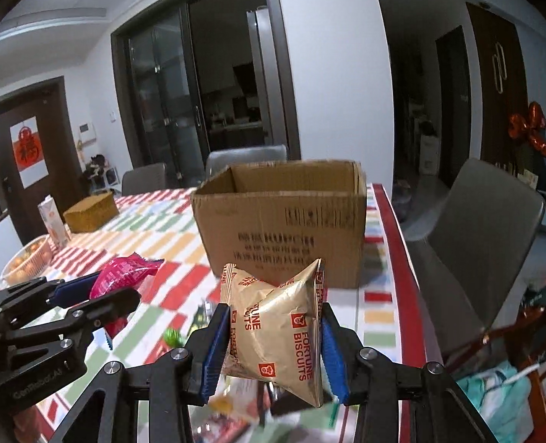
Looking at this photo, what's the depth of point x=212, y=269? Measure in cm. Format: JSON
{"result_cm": 37.3}
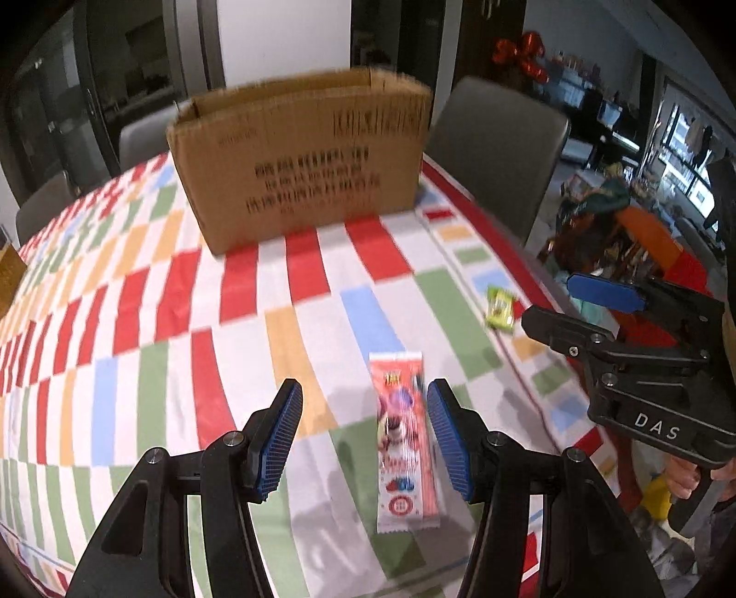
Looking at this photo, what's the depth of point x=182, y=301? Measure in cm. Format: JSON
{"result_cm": 23.8}
